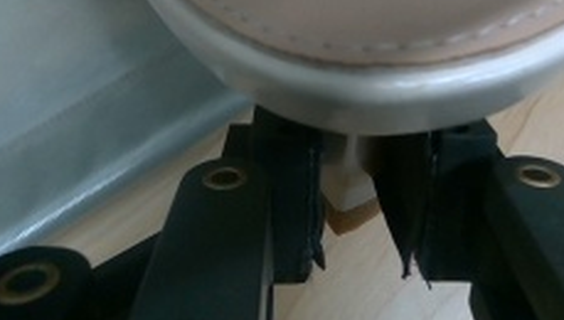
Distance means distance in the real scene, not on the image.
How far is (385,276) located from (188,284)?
0.104 meters

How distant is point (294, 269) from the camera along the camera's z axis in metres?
0.093

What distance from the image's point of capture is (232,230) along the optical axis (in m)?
0.070

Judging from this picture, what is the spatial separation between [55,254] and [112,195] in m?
0.090

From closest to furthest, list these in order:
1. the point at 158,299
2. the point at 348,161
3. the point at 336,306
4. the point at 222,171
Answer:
the point at 158,299 → the point at 222,171 → the point at 348,161 → the point at 336,306

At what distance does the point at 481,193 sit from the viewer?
8.5cm

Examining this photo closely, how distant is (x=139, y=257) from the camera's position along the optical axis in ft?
0.253

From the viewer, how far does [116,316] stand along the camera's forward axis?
7.1 cm

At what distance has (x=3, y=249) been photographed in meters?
0.149

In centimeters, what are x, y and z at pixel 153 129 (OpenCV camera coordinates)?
(-3.7, -0.9, 15.8)

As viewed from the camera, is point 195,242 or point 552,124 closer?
point 195,242

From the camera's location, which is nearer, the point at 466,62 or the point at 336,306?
the point at 466,62

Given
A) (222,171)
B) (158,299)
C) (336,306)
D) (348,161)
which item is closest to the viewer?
(158,299)

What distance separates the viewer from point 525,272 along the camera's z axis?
0.065m

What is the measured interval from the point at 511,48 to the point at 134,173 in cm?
11.5

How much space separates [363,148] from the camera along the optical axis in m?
0.101

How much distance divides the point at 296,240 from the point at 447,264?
2.5cm

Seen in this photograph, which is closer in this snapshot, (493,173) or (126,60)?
(493,173)

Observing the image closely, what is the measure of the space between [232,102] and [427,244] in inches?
3.41

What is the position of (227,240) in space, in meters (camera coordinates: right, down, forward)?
(-0.007, 0.010, 0.068)

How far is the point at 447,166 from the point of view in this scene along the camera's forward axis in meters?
0.084

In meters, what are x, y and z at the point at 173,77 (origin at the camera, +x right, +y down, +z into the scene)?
(-0.032, -0.025, 0.161)

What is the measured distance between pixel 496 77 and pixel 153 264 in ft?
0.163
